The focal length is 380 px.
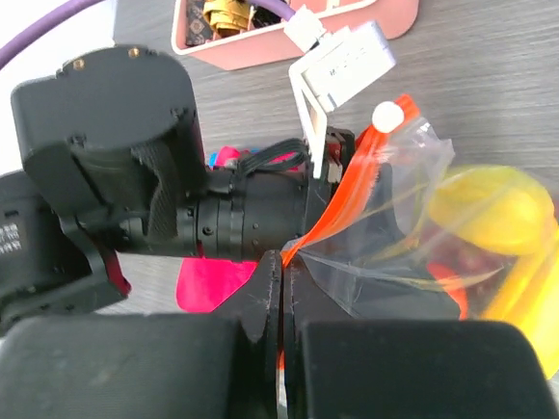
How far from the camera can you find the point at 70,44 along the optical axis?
0.790 m

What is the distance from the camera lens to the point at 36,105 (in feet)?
0.503

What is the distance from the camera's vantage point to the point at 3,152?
716mm

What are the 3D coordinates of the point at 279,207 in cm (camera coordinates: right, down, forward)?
(0.0, -0.1, 20.4)

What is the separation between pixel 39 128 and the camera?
5.90 inches

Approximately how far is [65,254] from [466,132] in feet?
1.085

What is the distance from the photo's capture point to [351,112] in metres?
0.419

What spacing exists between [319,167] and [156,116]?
3.11 inches

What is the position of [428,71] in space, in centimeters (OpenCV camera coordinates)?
(14.7, -13.6, 36.9)

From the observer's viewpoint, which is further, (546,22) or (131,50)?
(546,22)

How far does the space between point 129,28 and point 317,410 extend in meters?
0.859

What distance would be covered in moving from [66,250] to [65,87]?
8.7 centimetres

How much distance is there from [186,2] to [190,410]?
552 millimetres

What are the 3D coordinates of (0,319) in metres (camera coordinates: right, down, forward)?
(-0.139, 0.055, 0.189)

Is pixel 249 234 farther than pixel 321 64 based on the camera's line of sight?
Yes

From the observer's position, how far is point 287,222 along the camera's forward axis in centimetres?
20.4

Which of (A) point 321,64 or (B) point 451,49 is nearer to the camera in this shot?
(A) point 321,64

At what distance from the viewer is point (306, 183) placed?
0.201m

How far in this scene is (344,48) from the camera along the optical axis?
0.567ft

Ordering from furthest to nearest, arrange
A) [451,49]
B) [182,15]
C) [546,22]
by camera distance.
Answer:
[182,15], [451,49], [546,22]

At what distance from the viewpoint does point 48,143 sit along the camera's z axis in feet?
0.485

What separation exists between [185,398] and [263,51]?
0.473 m

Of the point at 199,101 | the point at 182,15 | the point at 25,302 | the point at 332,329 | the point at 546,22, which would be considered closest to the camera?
the point at 332,329
